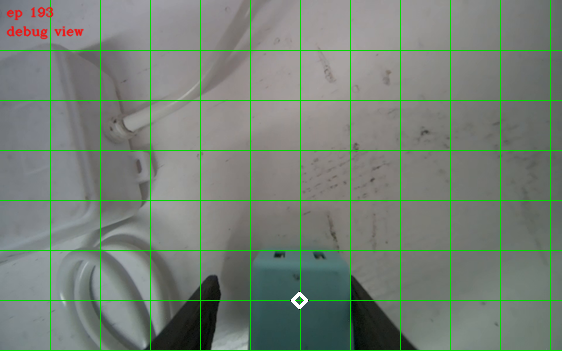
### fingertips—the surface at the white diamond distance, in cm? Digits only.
2.2

